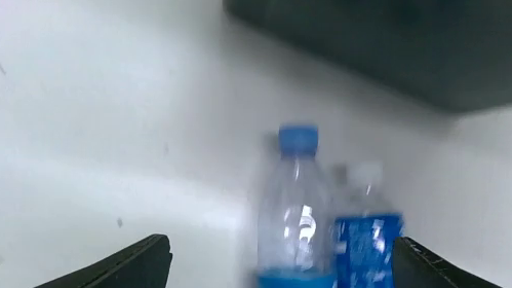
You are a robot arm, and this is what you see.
L/R offset to the bottle at pixel (297, 278) from the tips?
Should be 0.3 in right.
Project the fingertip-to-bottle at pixel (297, 278) vector onto the approach axis: how long is it?
That'd be 2.4 in.
